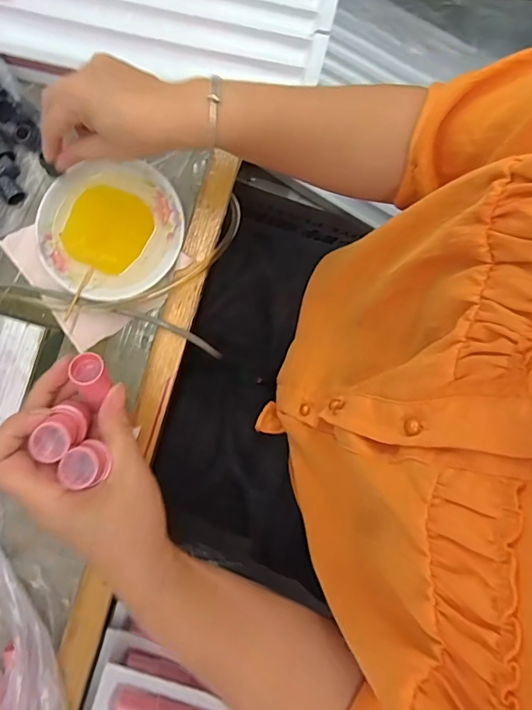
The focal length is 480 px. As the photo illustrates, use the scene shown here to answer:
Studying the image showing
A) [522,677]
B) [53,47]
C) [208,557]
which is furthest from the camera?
[208,557]

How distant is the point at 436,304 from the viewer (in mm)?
300

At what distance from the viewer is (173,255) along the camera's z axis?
41.9 centimetres

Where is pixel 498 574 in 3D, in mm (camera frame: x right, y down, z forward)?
(91, 85, 232)

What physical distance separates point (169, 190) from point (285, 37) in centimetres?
17.3

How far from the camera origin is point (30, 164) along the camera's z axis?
43.2 centimetres

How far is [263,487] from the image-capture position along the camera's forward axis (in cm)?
52.6

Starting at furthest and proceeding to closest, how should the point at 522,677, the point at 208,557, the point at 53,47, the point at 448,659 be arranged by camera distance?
1. the point at 208,557
2. the point at 53,47
3. the point at 448,659
4. the point at 522,677

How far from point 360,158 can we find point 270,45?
15.0 cm

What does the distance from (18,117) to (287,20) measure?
0.884ft

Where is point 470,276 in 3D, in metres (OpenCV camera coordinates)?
(0.106, -0.044, 0.269)

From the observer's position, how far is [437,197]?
1.010 ft

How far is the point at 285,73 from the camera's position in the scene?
401 millimetres

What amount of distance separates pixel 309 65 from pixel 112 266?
25.1 cm

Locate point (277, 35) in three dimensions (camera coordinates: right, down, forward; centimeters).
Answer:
(1.1, -28.8, 39.8)

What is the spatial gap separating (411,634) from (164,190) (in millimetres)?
358

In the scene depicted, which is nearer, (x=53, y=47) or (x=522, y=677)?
(x=522, y=677)

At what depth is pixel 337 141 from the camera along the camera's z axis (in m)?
0.346

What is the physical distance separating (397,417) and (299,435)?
0.155 m

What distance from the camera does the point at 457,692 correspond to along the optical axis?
0.798 ft

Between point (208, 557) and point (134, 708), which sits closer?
point (134, 708)

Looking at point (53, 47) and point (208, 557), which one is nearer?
point (53, 47)

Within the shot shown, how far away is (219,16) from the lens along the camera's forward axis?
1.276 ft
